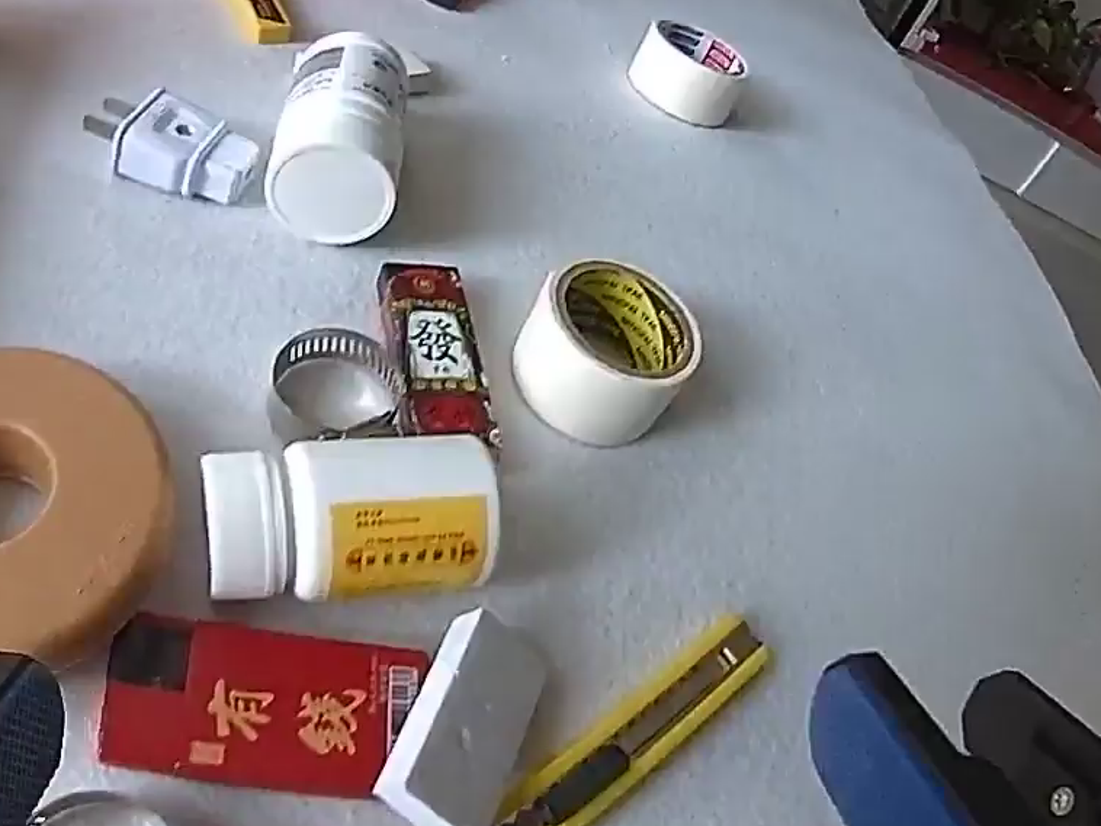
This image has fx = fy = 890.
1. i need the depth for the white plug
30.0cm
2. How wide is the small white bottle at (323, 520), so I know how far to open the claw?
3.7cm
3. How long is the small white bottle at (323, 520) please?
7.0cm
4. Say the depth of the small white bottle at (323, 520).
20.4cm
